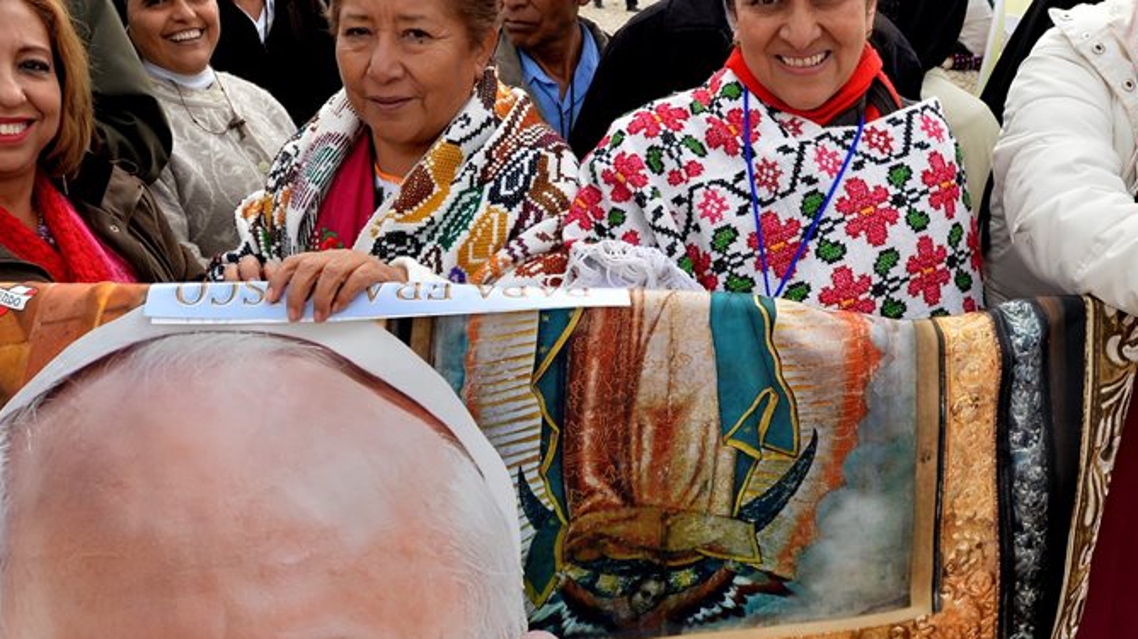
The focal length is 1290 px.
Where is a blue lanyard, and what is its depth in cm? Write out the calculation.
Location: (816, 212)
Endpoints: (765, 297), (861, 103)
Span in pixels = √((861 − 765)² + (297 − 103)²) = 216 px
True span ≈ 23.9 cm
Distance = focal length × true span / span in pixels = 1290 × 23.9 / 216 = 142.7 cm
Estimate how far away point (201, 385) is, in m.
0.969
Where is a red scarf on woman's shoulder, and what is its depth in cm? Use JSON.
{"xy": [29, 242], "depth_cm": 138.9}
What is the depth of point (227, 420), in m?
0.955
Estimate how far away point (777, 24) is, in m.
1.447
